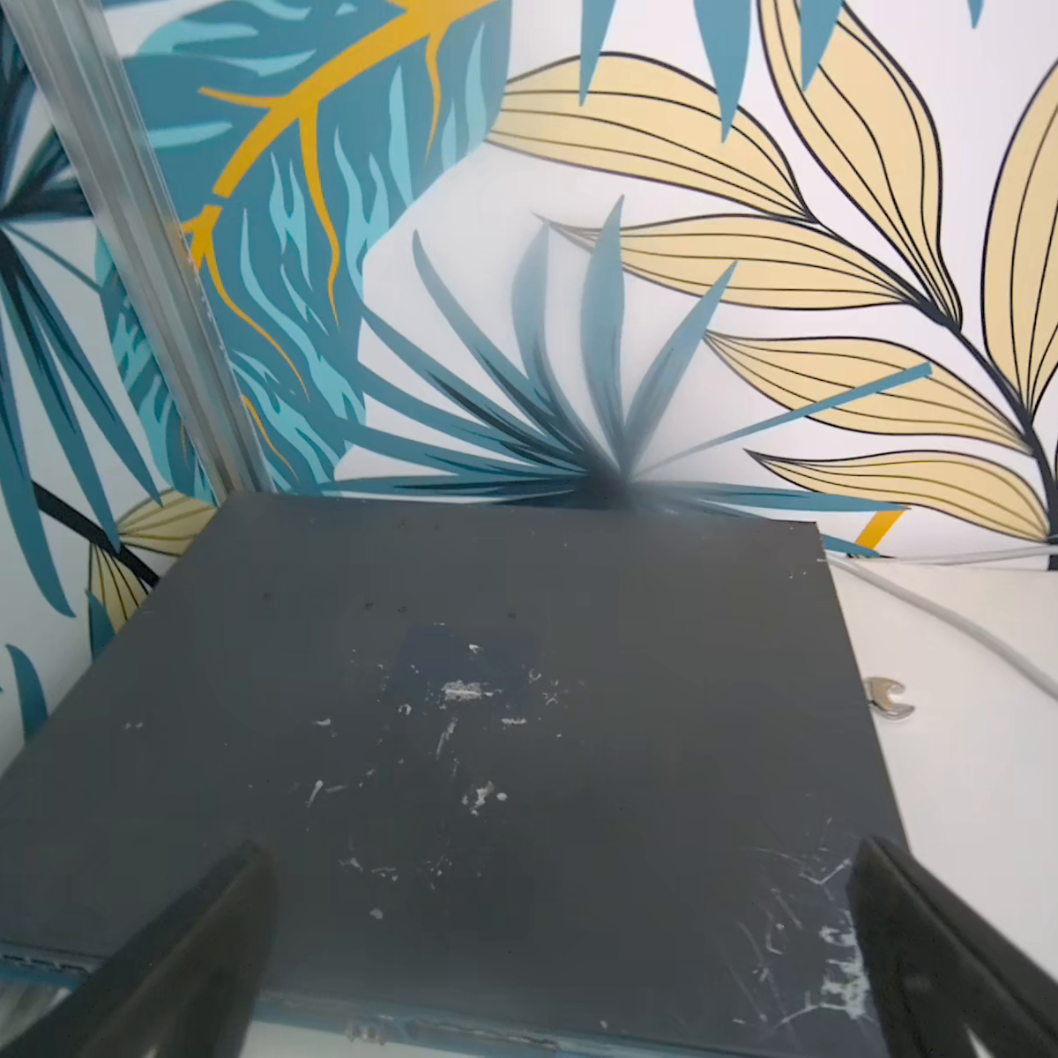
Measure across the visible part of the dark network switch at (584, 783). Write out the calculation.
Actual size ≈ 43.3 cm
Opposite edges: (15, 760), (894, 796)
Size in the image = sqrt((894 - 15)^2 + (796 - 760)^2) = 880 px
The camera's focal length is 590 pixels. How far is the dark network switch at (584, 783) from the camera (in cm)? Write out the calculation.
Distance = focal length * actual size / size in the image = 590 * 43.3 / 880 = 29.0 cm
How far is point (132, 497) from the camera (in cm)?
40.2
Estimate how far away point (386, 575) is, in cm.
38.8
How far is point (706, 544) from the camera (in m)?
0.396
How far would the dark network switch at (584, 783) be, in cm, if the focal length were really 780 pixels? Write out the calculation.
Distance = focal length * actual size / size in the image = 780 * 43.3 / 880 = 38.4 cm
